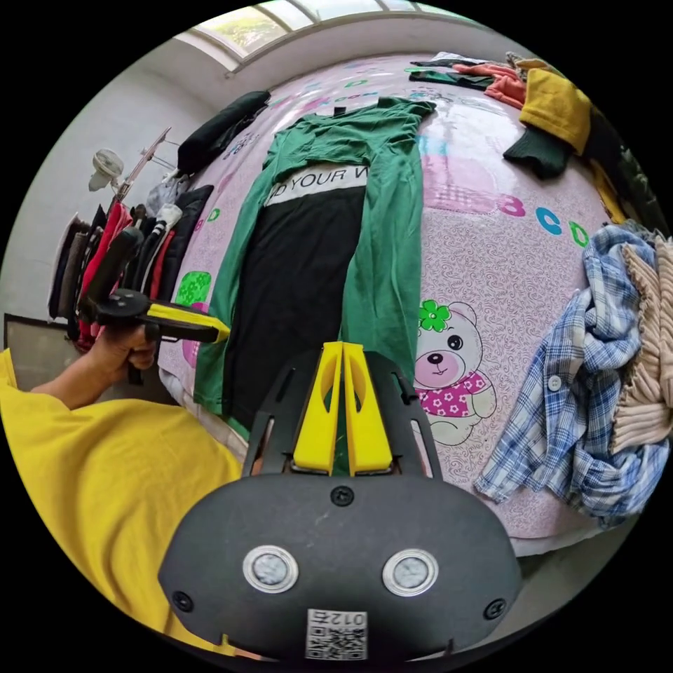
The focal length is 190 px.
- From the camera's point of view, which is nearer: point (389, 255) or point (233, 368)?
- Point (389, 255)
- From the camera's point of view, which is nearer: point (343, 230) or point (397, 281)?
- Point (397, 281)
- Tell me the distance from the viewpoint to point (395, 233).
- ~21.0 centimetres
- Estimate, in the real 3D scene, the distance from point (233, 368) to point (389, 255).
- ~28.2 centimetres
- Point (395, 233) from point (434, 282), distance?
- ~7.6 centimetres
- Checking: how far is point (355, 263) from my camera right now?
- ~22.5 centimetres
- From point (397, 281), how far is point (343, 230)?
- ~11.8 centimetres
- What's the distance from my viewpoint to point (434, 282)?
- ~20.1 centimetres
